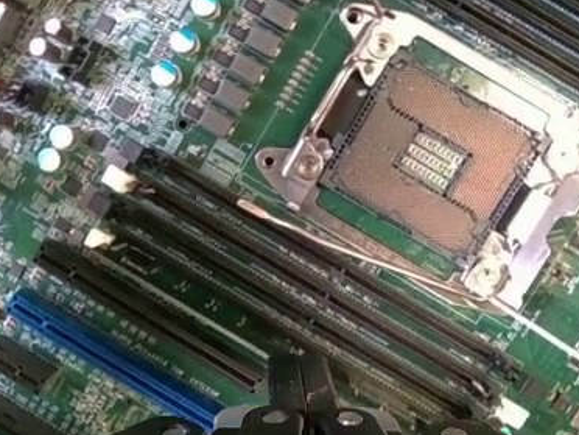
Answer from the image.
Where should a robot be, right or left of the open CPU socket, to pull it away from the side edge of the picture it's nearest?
left
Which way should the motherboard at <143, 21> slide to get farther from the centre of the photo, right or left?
left
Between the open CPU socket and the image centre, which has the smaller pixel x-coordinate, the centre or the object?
the centre
